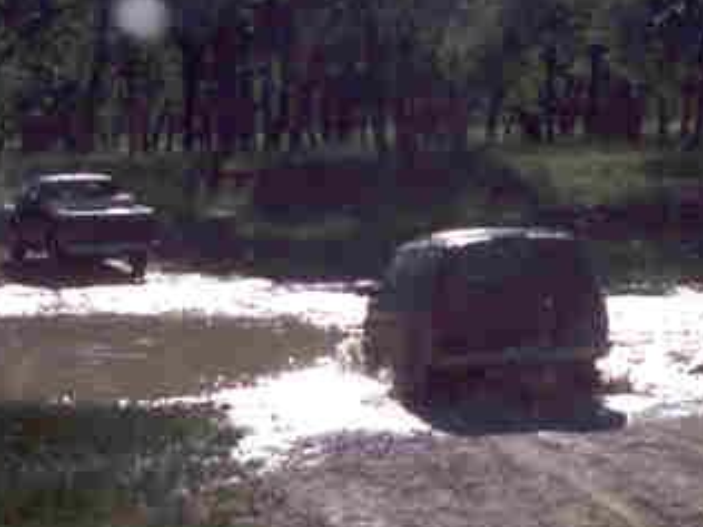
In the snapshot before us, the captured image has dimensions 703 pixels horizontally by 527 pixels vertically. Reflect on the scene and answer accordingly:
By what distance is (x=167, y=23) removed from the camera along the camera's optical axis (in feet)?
173

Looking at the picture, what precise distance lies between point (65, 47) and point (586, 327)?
50.4 m

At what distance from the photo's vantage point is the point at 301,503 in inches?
379

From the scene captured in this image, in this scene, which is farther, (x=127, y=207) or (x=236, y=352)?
(x=127, y=207)

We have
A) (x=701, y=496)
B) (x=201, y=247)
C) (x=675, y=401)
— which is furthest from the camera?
(x=201, y=247)

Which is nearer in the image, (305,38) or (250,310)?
(250,310)

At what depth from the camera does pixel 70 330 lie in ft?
68.5

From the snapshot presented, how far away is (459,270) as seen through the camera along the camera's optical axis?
46.2ft

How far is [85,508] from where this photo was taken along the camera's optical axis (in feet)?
31.9

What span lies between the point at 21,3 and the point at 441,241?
132 feet

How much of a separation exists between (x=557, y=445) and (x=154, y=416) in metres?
3.39

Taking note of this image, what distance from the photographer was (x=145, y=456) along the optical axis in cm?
1142

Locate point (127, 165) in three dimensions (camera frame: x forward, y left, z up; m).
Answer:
(50.37, 7.13, 3.12)

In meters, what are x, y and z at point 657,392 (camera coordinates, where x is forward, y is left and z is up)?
(14.46, -2.80, -1.18)

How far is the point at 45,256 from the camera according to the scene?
34290 millimetres

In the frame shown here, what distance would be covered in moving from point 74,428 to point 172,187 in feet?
107

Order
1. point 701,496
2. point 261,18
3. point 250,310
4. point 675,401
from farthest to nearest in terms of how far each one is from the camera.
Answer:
point 261,18
point 250,310
point 675,401
point 701,496

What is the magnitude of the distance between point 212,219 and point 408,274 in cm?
2352

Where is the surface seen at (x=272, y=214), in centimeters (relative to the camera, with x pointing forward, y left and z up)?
(3900, 195, 121)

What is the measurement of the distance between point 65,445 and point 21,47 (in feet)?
152

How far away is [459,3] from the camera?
42284 millimetres

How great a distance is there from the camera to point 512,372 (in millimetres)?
14072

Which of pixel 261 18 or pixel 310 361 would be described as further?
pixel 261 18
